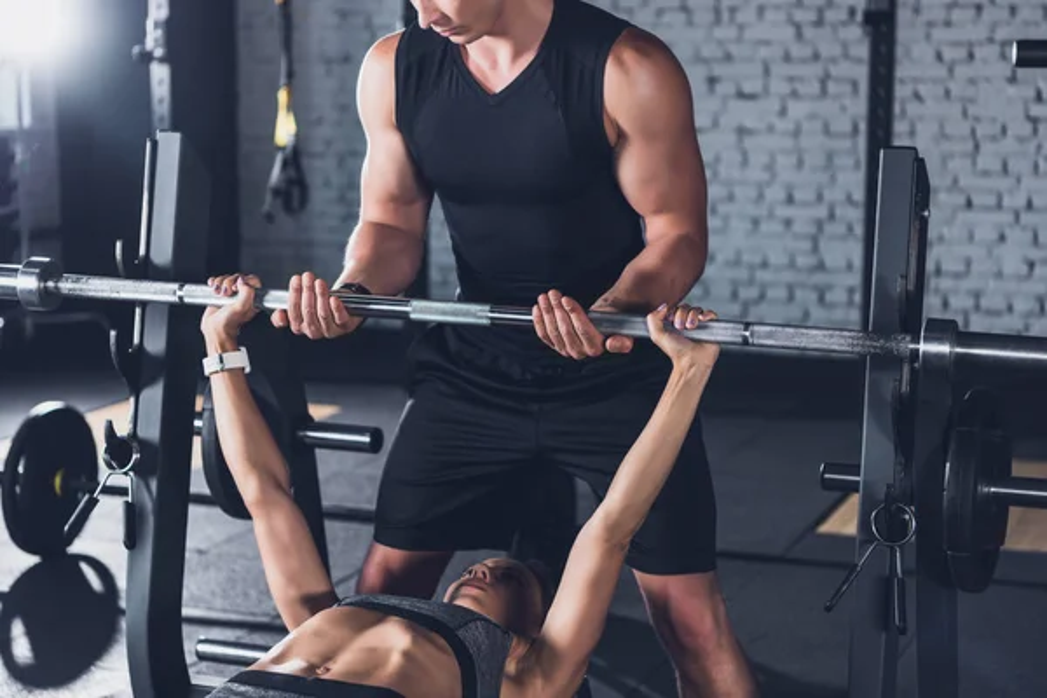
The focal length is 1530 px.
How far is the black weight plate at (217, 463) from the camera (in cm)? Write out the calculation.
Opposite edges: (207, 382), (219, 507)
Real span ≈ 19.9 cm
Span in pixels = √((219 - 207)² + (507 - 382)²) = 126 px
Distance from the camera = focal length · real span / span in pixels = 1530 · 19.9 / 126 = 241.6 cm
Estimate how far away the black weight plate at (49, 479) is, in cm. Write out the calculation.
Opposite edges: (78, 409), (16, 546)
Real span ≈ 33.5 cm
Span in pixels = √((78 - 16)² + (546 - 409)²) = 150 px
Distance from the camera = focal length · real span / span in pixels = 1530 · 33.5 / 150 = 341.7 cm
